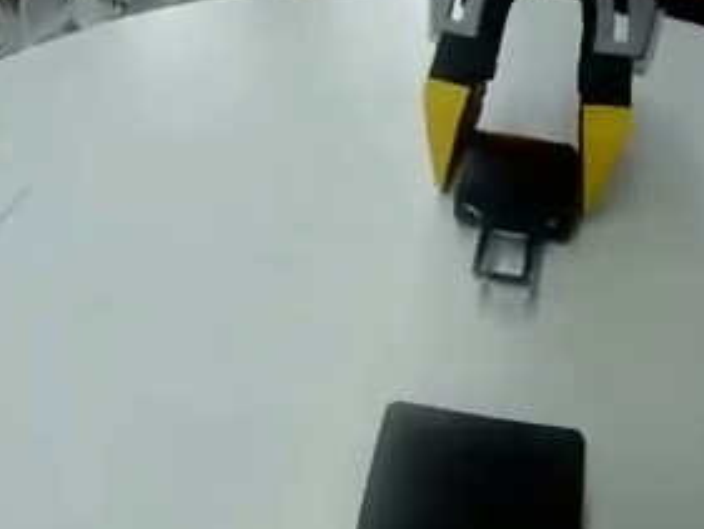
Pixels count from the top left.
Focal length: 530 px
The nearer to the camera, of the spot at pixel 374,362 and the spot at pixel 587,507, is the spot at pixel 587,507.
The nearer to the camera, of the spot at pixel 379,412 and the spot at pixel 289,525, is the spot at pixel 289,525.
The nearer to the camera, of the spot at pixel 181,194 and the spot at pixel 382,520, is the spot at pixel 382,520.
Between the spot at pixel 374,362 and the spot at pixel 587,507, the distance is 82 millimetres.
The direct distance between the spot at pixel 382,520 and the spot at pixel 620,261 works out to 152 millimetres.
